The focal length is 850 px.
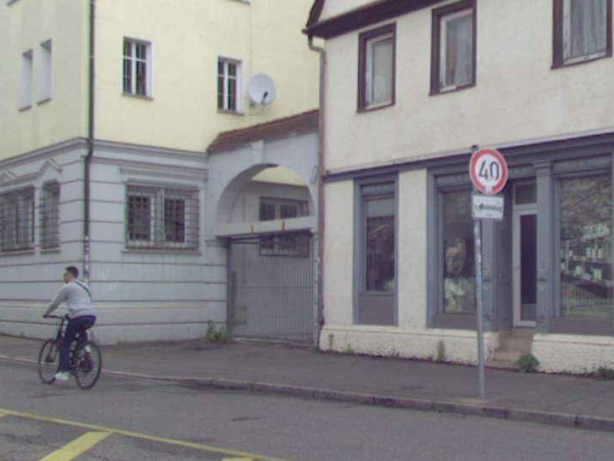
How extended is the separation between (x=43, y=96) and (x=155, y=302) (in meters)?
5.63

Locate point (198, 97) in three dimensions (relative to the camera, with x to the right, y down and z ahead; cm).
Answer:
(-263, -313, 2118)

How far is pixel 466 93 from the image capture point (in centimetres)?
1486

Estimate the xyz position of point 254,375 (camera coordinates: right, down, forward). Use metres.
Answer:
(-0.86, 2.34, 14.19)

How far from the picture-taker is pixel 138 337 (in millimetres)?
19964

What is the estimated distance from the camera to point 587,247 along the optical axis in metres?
13.2

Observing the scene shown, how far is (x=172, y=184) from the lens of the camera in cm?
2084

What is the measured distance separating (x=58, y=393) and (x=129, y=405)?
204cm

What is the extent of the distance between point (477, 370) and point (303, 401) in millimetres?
3558

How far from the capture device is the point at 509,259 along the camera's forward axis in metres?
14.6

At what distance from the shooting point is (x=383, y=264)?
651 inches

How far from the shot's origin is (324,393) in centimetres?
1185

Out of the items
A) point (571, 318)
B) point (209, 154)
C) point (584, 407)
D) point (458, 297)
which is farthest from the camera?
point (209, 154)

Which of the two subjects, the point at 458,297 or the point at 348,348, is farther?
the point at 348,348

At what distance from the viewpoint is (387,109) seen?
1645 cm

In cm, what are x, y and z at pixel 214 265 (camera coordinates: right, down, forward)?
(-225, 85, 2115)

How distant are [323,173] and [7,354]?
777 cm

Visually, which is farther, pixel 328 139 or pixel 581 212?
pixel 328 139

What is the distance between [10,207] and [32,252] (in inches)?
93.4

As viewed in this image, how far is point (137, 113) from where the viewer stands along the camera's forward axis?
20.2 metres

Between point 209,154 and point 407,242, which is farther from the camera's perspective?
point 209,154

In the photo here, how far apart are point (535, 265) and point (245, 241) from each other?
27.6 feet

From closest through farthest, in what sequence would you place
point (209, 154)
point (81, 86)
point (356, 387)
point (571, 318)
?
point (356, 387), point (571, 318), point (81, 86), point (209, 154)
